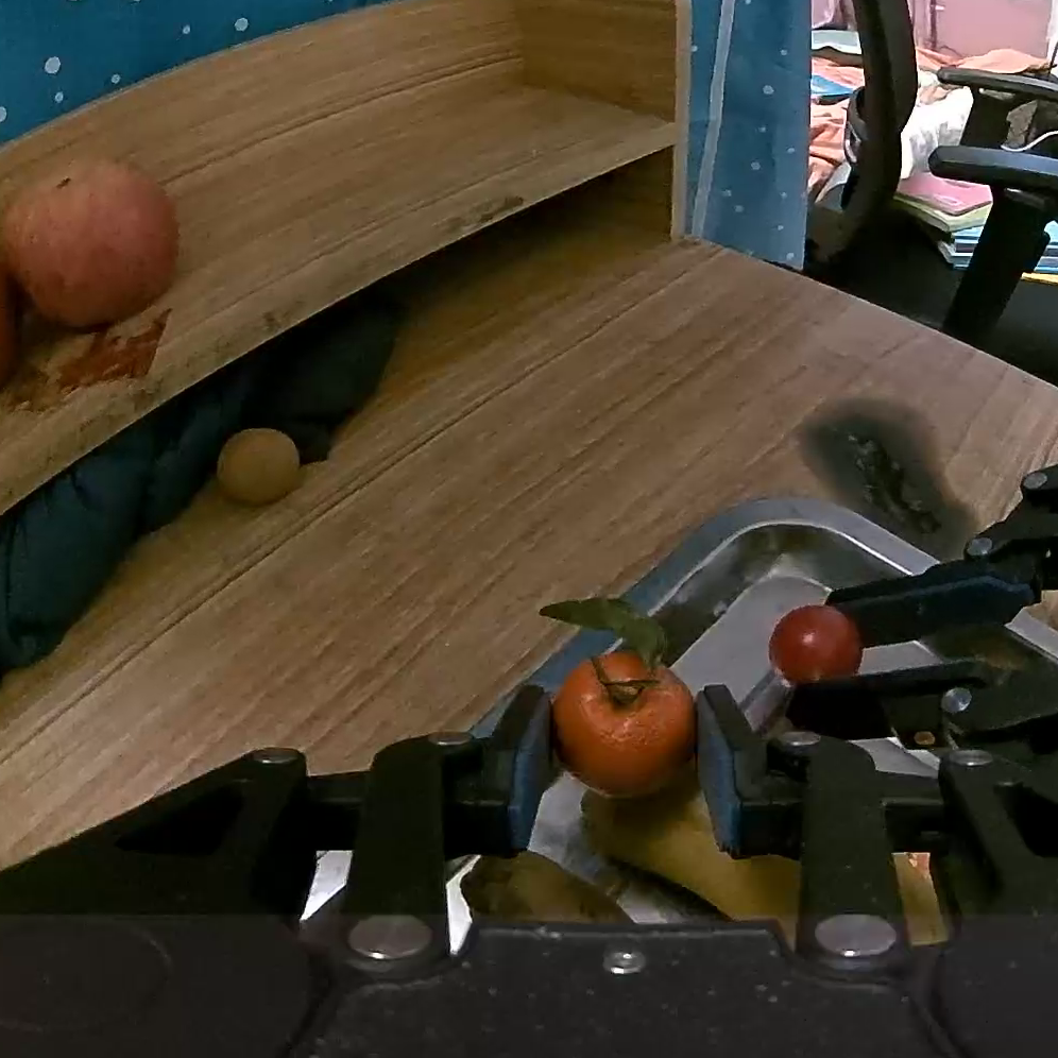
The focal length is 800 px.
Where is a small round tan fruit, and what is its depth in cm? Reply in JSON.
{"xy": [257, 462], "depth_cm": 25.9}
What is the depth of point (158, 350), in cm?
22.7
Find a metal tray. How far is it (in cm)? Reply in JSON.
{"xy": [765, 558], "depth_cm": 24.5}
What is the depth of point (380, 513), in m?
0.269
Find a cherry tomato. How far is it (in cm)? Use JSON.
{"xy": [813, 645], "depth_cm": 19.3}
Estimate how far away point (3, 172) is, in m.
0.215
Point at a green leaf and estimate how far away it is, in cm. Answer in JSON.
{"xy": [606, 616], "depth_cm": 16.5}
